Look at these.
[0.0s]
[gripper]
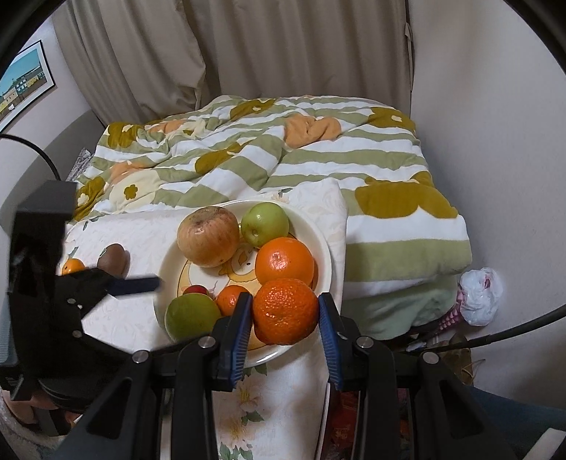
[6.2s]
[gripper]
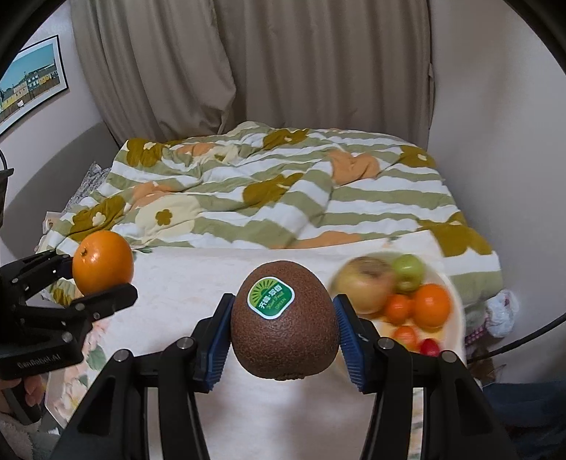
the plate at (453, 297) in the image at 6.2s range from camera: 228 millimetres
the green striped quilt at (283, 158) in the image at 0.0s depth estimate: 722 millimetres
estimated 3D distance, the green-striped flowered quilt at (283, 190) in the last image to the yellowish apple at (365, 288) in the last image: 533 millimetres
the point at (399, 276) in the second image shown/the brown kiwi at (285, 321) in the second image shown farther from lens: the point at (399, 276) in the second image shown
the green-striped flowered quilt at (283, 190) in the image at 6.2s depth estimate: 718 millimetres
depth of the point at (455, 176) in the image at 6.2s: 810 millimetres
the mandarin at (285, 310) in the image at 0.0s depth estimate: 104 millimetres
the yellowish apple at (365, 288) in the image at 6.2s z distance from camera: 228 millimetres
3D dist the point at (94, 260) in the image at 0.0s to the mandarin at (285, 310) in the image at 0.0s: 425 millimetres
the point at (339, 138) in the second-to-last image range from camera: 727 millimetres
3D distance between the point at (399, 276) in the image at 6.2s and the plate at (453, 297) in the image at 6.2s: 89 millimetres
